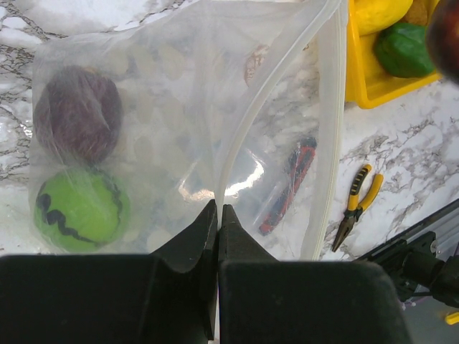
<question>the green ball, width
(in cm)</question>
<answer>9.3</answer>
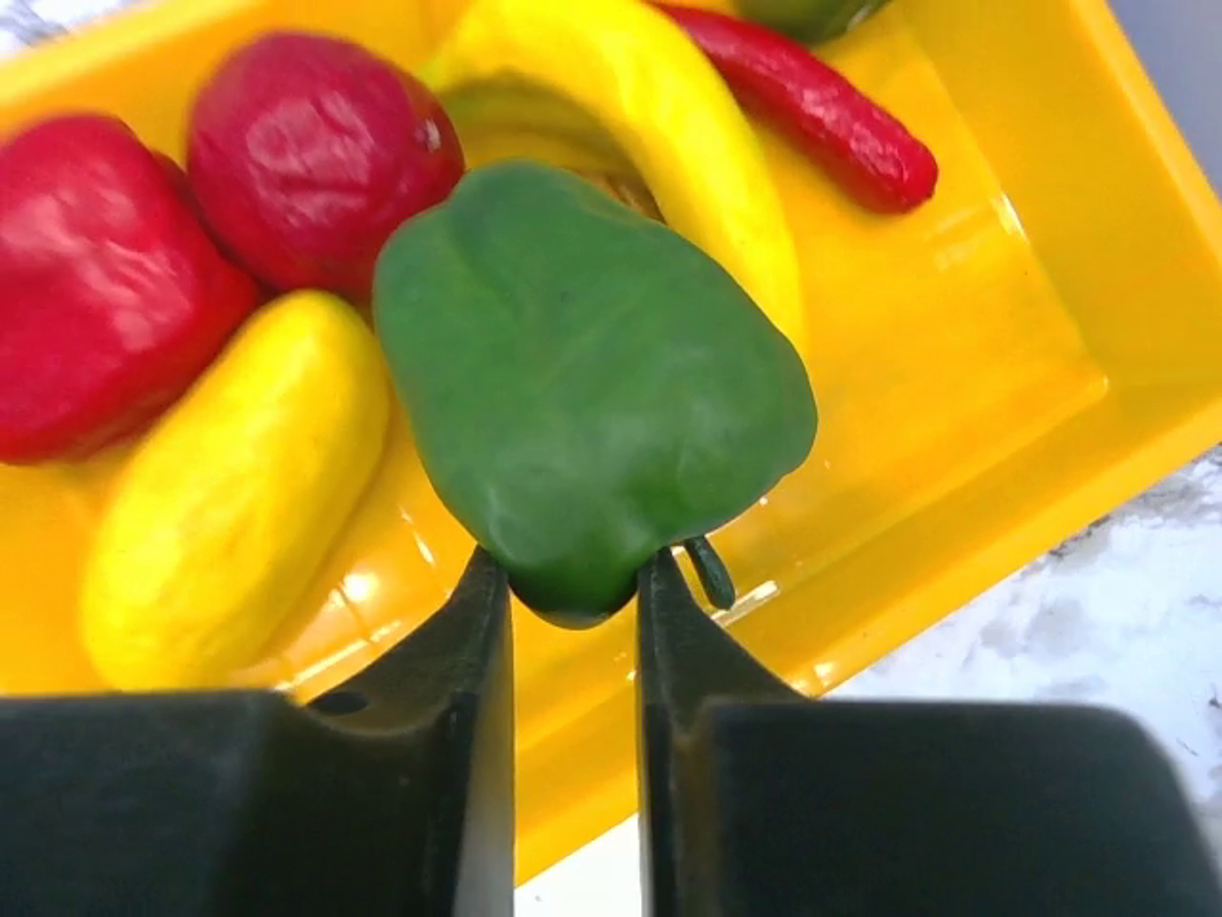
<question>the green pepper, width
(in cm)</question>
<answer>6.2</answer>
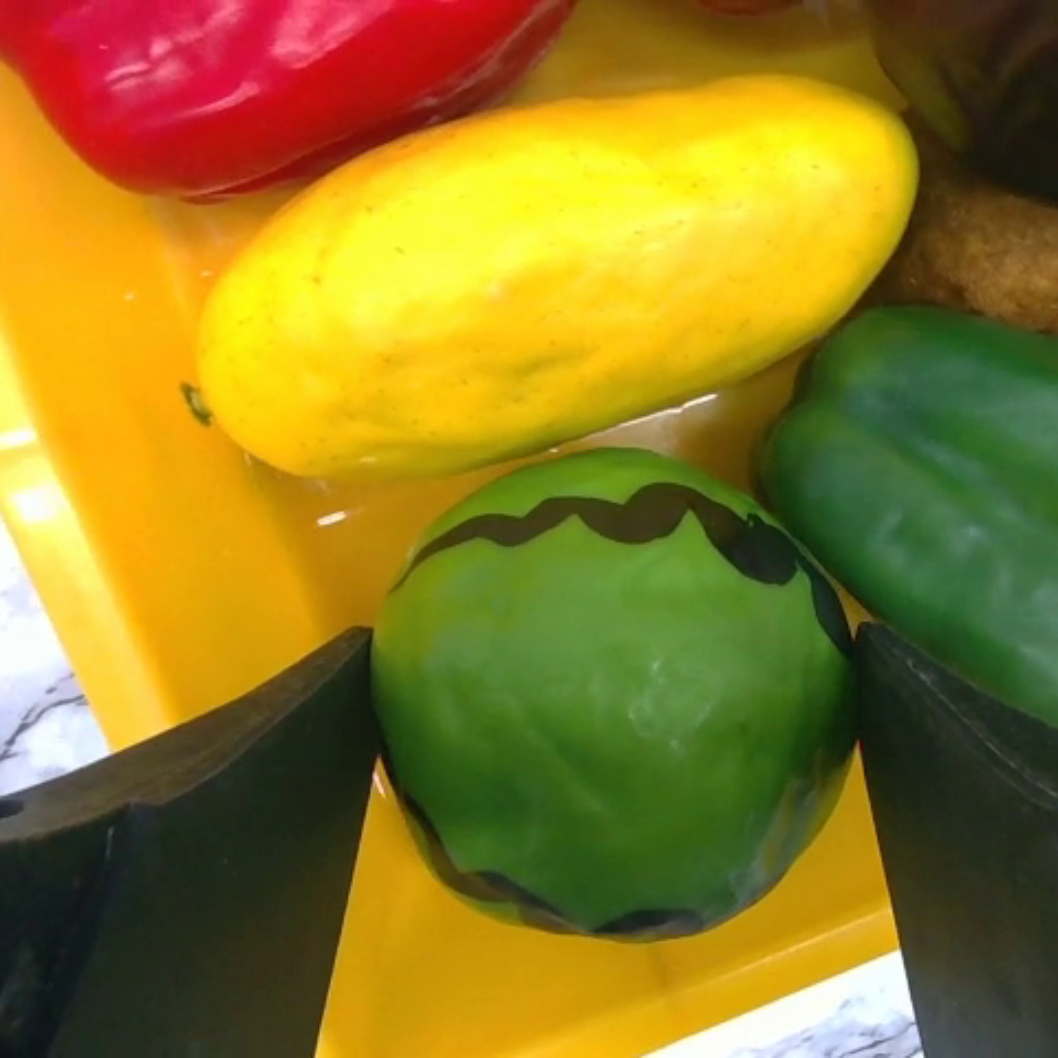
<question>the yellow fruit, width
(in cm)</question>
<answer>5.0</answer>
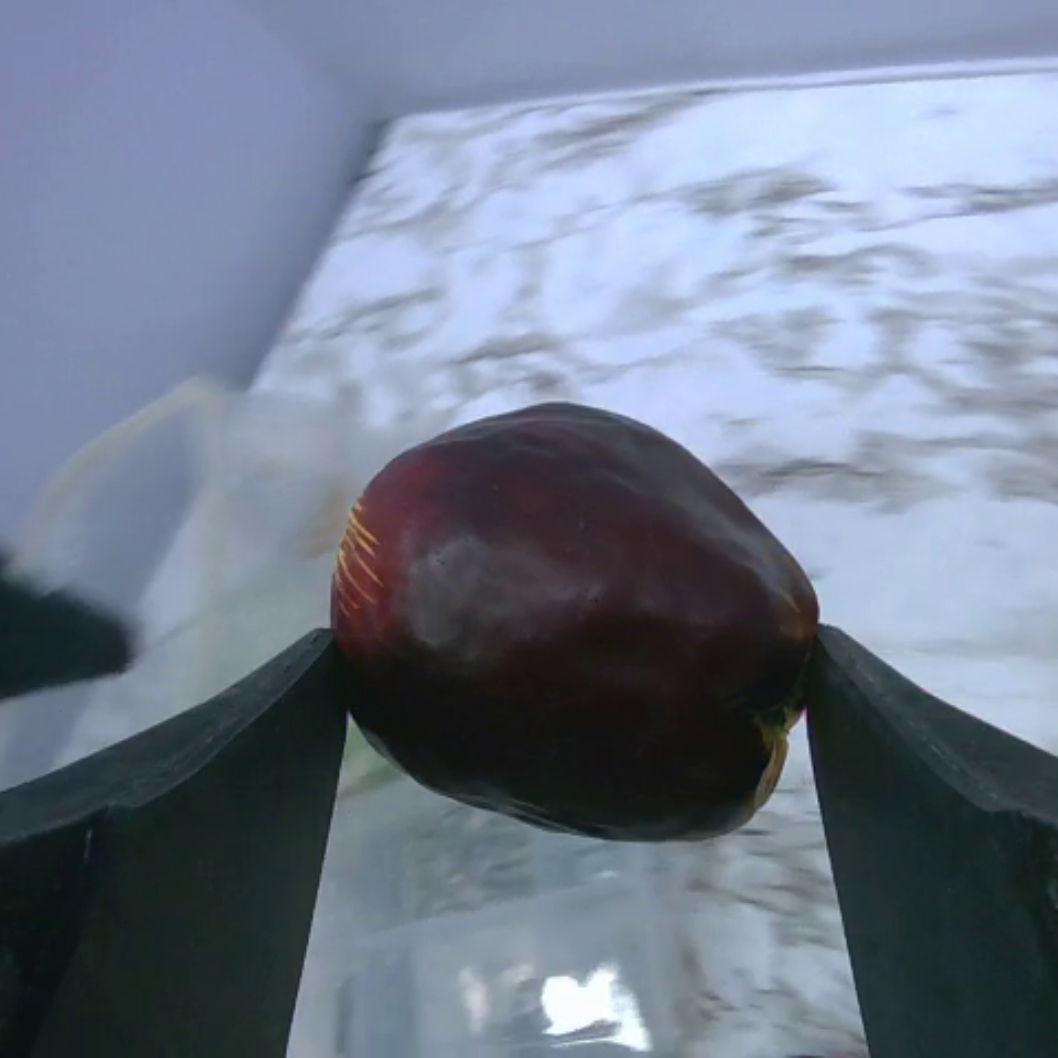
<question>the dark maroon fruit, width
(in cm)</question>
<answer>7.5</answer>
